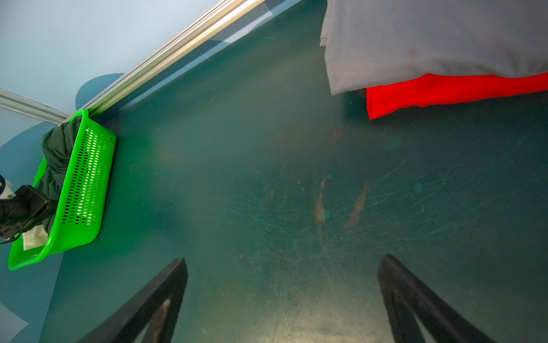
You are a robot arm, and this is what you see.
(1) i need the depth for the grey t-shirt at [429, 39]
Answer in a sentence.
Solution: The grey t-shirt at [429, 39] sits 0.175 m from the camera.
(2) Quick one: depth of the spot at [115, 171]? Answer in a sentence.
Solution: The distance between the lens and the spot at [115, 171] is 0.552 m.
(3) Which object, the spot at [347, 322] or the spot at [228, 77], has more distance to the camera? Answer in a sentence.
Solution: Of the two, the spot at [347, 322] and the spot at [228, 77], the farther is the spot at [228, 77].
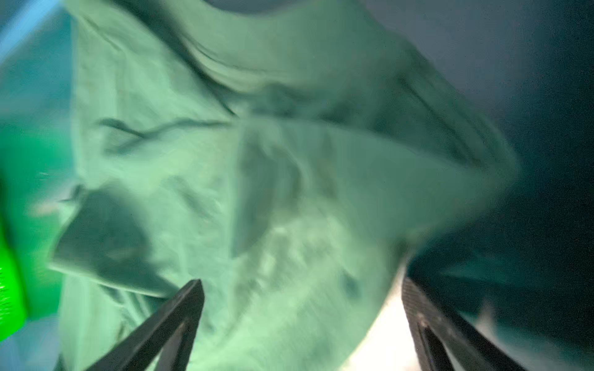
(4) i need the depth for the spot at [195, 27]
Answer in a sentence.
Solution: The spot at [195, 27] sits 0.120 m from the camera.
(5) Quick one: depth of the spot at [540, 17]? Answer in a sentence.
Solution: The distance between the lens and the spot at [540, 17] is 0.066 m.
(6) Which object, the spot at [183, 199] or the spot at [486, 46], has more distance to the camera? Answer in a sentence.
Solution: Of the two, the spot at [183, 199] and the spot at [486, 46], the farther is the spot at [183, 199].
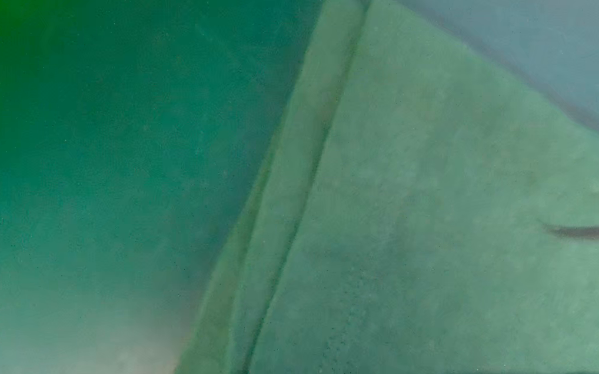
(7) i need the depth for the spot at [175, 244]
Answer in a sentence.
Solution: The spot at [175, 244] sits 0.111 m from the camera.
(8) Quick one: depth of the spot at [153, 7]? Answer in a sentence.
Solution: The distance between the lens and the spot at [153, 7] is 0.116 m.
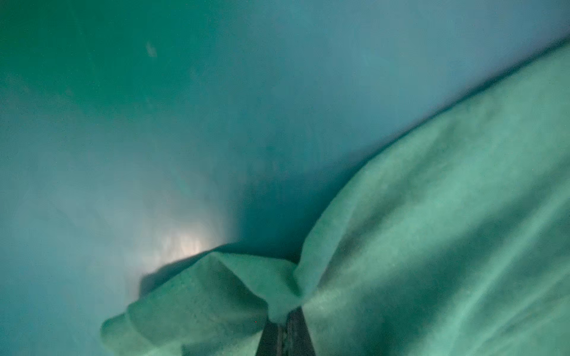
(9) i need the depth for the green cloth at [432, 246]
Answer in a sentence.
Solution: The green cloth at [432, 246] sits 0.099 m from the camera.
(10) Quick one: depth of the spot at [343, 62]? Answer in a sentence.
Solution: The distance between the lens and the spot at [343, 62] is 0.081 m.
